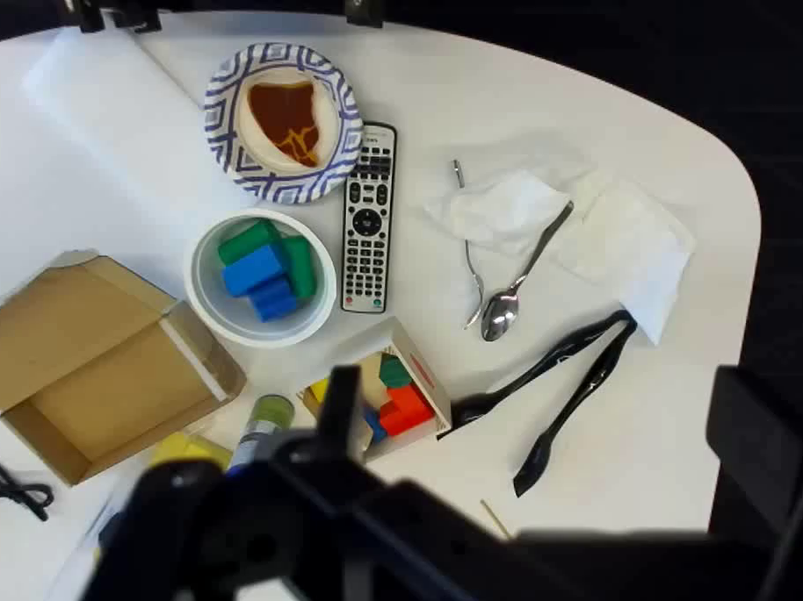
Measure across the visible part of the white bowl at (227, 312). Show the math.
Actual size ≈ 15.3 cm
Edges: (214, 225), (309, 336)
Size in pixels = √((309 − 214)² + (336 − 225)²) = 146 px
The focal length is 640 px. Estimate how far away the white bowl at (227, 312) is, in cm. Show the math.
Distance = focal length × actual size / size in pixels = 640 × 15.3 / 146 = 67.1 cm
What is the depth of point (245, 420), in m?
0.83
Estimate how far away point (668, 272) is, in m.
0.71
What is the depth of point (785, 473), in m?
0.13
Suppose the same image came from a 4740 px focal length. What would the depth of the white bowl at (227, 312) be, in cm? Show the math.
Distance = focal length × actual size / size in pixels = 4740 × 15.3 / 146 = 496.7 cm
